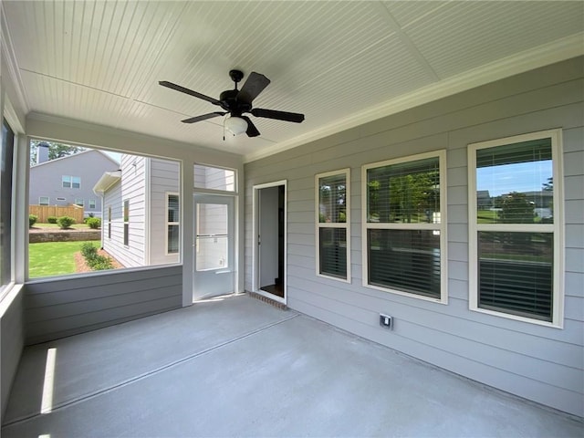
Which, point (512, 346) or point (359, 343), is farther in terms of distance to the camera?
point (359, 343)

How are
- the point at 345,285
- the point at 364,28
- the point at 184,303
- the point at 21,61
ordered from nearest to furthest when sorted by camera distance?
the point at 364,28 → the point at 21,61 → the point at 345,285 → the point at 184,303

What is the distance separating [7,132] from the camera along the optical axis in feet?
8.02

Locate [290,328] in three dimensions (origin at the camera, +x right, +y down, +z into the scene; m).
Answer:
(-0.02, 1.45, 3.23)

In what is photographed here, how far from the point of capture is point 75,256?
3.44 metres

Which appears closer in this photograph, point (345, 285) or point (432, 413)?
point (432, 413)

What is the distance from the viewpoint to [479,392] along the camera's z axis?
79.3 inches

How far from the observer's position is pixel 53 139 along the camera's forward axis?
9.87 ft

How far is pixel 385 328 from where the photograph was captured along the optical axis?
8.93ft

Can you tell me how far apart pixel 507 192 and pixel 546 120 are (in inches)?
22.6

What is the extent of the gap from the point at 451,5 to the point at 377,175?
1.58 meters

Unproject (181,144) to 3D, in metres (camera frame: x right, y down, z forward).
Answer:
(-1.84, -1.23, 4.02)

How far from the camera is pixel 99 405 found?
185 cm

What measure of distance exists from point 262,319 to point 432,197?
2708mm

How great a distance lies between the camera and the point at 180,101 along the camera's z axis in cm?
271

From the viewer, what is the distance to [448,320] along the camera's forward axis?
2.30 meters

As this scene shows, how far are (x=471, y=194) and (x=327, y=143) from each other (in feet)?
6.13

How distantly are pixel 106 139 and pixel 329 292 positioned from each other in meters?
3.75

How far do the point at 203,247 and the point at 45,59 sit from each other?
10.0 feet

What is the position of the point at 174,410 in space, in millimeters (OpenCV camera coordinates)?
(-875, 1427, 1810)

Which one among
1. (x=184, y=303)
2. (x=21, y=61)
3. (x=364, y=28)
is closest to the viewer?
(x=364, y=28)

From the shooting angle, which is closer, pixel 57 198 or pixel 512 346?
pixel 512 346

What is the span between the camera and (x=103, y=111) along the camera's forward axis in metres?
2.94
